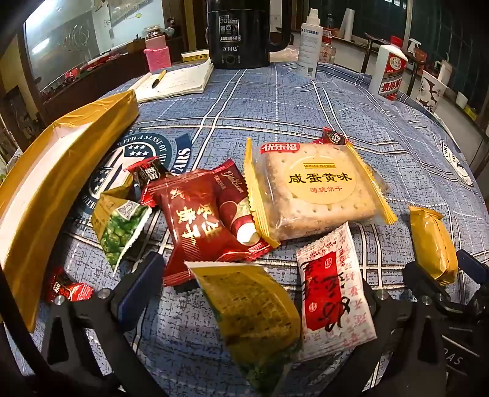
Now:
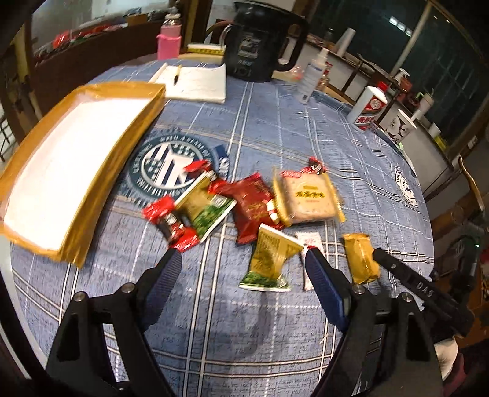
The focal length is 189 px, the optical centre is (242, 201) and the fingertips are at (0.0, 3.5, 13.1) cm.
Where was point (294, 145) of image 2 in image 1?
[299, 118]
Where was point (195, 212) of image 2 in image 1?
[100, 229]
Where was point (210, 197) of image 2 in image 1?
[117, 204]
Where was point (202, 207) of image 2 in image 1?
[105, 221]
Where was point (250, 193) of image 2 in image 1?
[193, 190]
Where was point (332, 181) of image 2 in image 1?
[363, 158]
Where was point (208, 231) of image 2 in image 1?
[118, 261]
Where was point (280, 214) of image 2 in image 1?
[258, 225]
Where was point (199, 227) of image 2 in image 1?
[108, 253]
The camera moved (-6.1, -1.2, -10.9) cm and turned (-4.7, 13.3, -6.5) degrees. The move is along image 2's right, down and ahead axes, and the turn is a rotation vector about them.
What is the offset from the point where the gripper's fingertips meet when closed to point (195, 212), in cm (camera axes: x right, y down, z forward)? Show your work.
In image 1: (100, 229)
Lens distortion: too large to triangulate
Estimated depth ≈ 18.1 cm
Right of the camera = (x − centre x) × depth / focal length = (195 − 242) × 18.1 / 189 = -4.5 cm
Down from the camera = (y − centre y) × depth / focal length = (212 − 201) × 18.1 / 189 = 1.1 cm
Offset = (right, down, depth) − fingertips = (-4.5, 1.1, 18.1) − (0.0, 3.5, 13.1) = (-4.5, -2.4, 5.0) cm
Between the fingers? no
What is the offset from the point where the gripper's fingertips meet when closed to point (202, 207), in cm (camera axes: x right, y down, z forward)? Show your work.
In image 1: (105, 221)
Lens distortion: too large to triangulate
Estimated depth ≈ 18.1 cm
Right of the camera = (x − centre x) × depth / focal length = (202 − 242) × 18.1 / 189 = -3.8 cm
Down from the camera = (y − centre y) × depth / focal length = (207 − 201) × 18.1 / 189 = 0.6 cm
Offset = (right, down, depth) − fingertips = (-3.8, 0.6, 18.1) − (0.0, 3.5, 13.1) = (-3.8, -2.9, 5.0) cm
Between the fingers? no
